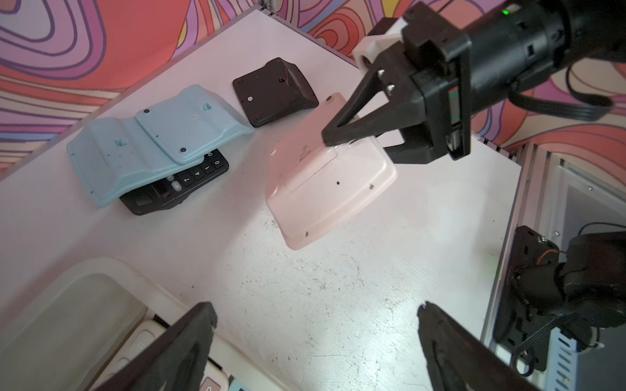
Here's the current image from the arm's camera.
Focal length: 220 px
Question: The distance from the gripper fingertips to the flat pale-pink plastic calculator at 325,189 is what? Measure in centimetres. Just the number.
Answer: 10.4

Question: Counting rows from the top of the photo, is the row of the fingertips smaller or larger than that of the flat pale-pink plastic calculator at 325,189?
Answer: larger

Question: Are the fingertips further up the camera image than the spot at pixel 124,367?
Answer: yes

